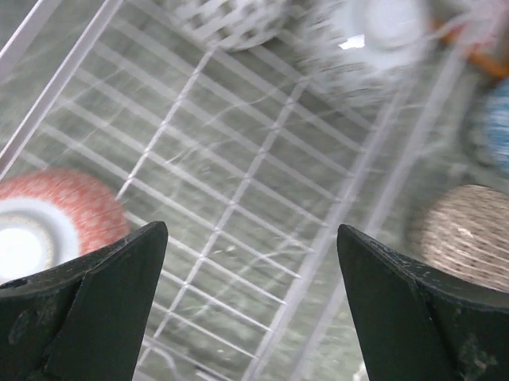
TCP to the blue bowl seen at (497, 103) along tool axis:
193mm
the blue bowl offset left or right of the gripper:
244mm to the right
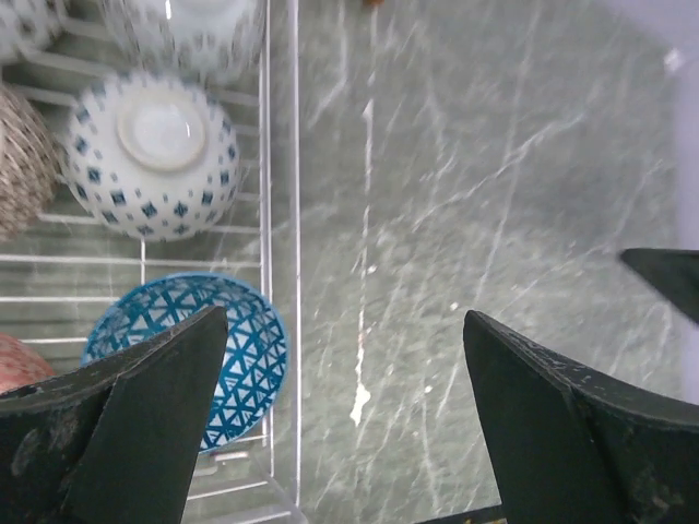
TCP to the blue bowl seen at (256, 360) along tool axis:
57mm
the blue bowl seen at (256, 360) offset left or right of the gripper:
66mm to the left
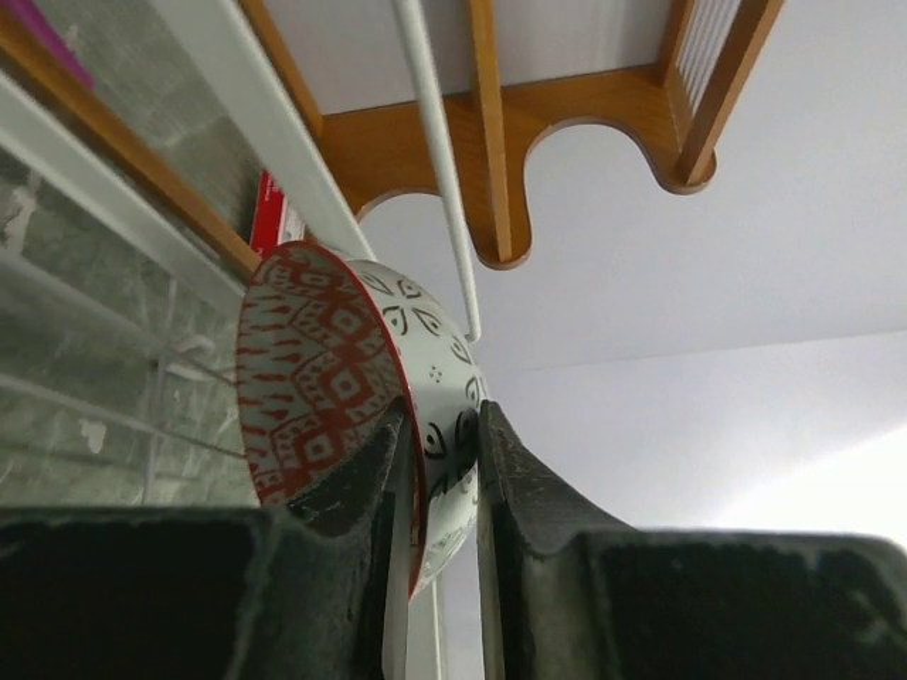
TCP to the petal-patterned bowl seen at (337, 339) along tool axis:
31mm
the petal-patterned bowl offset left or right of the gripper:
37mm to the left
